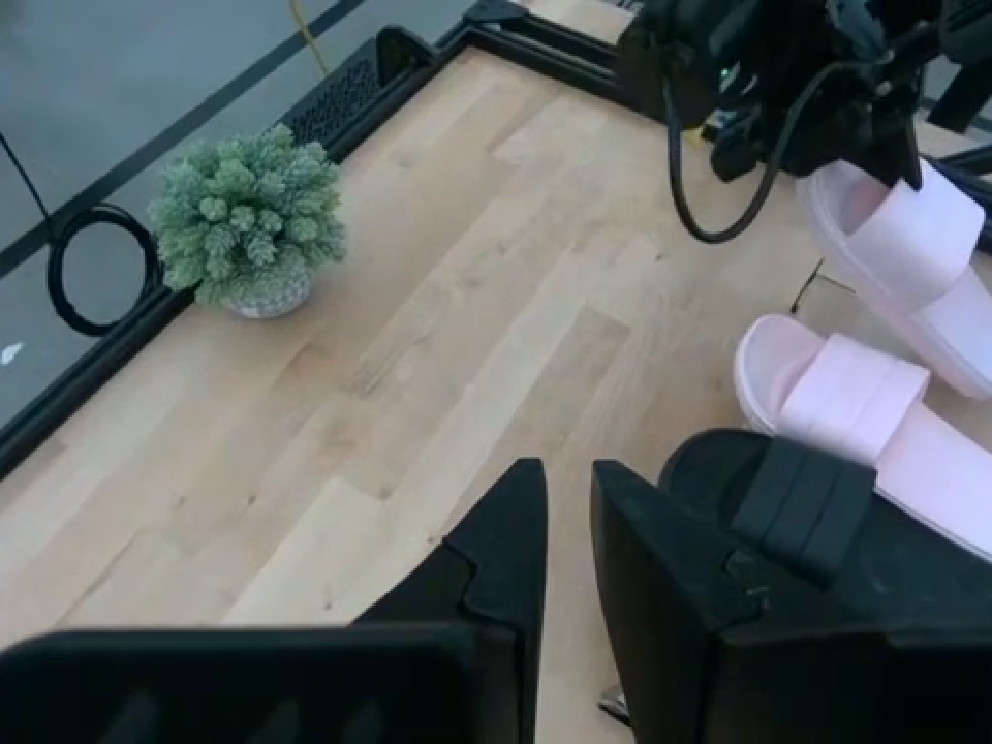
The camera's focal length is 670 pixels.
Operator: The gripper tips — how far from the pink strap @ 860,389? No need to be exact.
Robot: Around 435 mm to the pink strap @ 860,389.
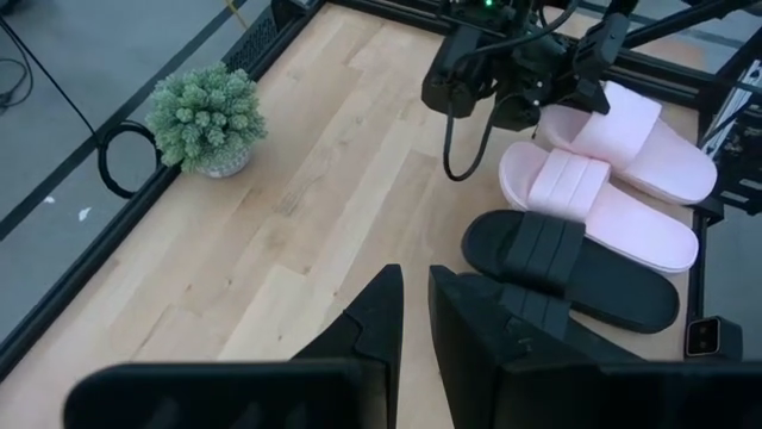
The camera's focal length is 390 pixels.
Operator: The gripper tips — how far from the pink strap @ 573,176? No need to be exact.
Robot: Around 432 mm to the pink strap @ 573,176.
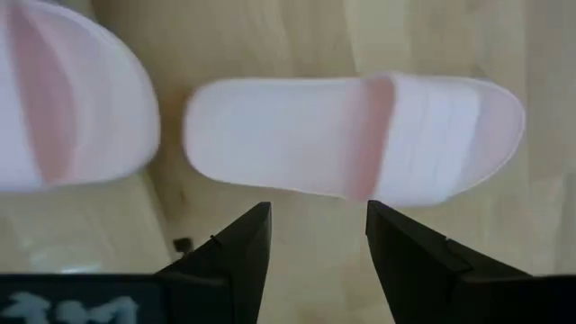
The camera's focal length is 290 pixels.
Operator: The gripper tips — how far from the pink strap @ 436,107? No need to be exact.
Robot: Around 138 mm to the pink strap @ 436,107.
